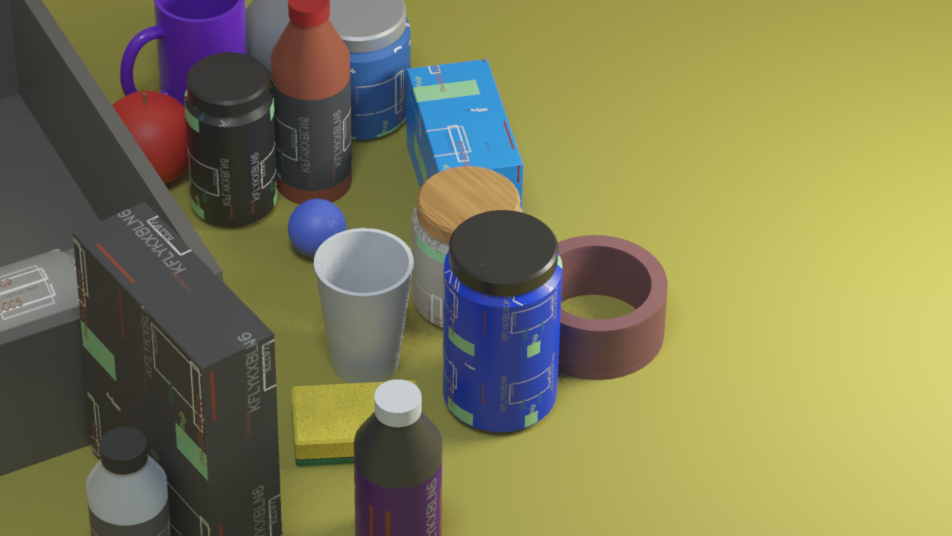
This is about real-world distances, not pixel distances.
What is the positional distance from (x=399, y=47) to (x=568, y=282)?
232 mm

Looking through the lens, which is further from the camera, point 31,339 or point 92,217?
point 92,217

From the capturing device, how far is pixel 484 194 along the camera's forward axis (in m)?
2.30

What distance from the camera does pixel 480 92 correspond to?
2416mm

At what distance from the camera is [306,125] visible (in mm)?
2381

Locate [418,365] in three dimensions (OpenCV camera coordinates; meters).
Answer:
(-0.041, 0.068, 2.313)

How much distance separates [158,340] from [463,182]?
333 mm

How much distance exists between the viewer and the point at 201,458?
6.819 ft

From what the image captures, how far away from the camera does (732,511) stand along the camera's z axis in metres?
2.21

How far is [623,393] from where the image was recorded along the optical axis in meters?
2.29

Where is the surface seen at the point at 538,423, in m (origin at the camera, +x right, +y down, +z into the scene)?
(0.044, 0.108, 2.272)

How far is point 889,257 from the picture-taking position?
2.40 m

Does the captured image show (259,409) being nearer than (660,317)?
Yes

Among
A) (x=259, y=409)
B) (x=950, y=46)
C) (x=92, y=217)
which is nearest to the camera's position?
(x=259, y=409)

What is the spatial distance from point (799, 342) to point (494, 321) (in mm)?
265

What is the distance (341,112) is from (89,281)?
334 mm

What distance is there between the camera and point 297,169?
7.915 ft
